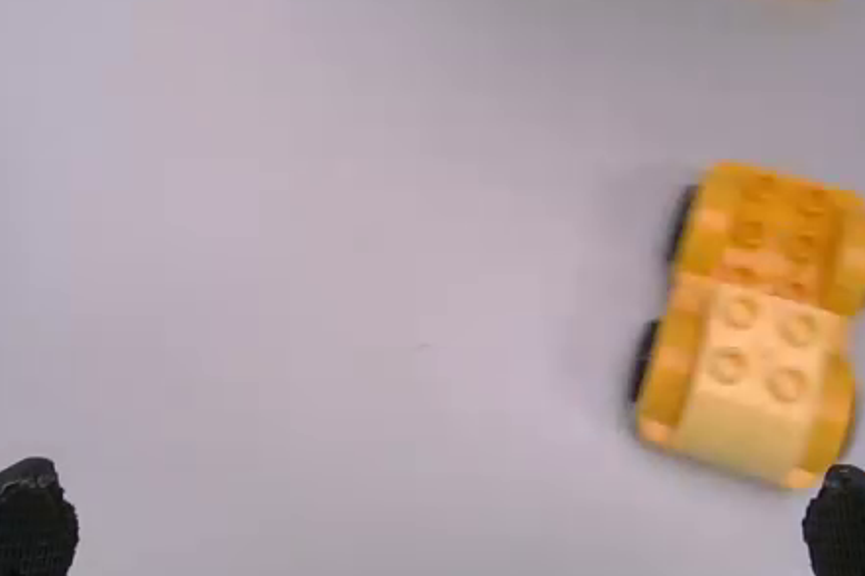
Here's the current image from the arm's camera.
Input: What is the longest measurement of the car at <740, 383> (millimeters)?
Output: 94 mm
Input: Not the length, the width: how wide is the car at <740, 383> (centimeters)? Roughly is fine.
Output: 5 cm
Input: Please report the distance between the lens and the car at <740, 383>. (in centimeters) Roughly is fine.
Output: 21 cm
